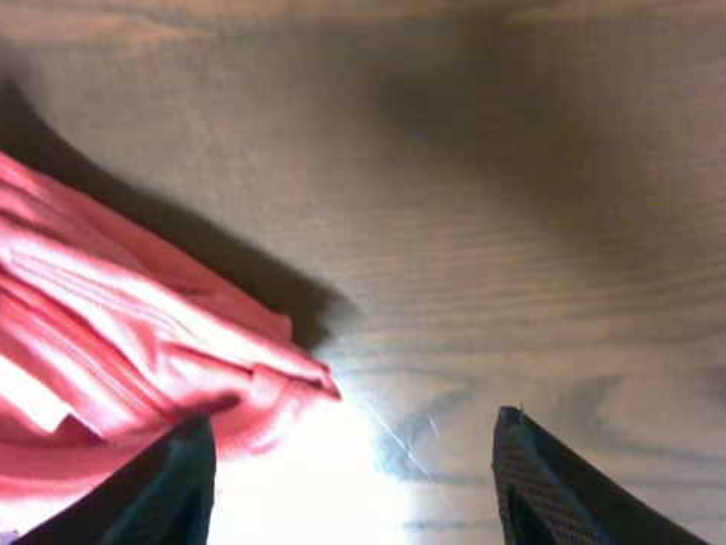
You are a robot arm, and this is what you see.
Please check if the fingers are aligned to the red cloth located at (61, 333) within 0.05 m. No
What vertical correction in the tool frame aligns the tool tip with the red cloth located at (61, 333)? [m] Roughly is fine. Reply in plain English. It's 0.03 m down in the gripper's frame.
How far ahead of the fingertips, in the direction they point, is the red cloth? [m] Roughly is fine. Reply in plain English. It's 0.08 m.
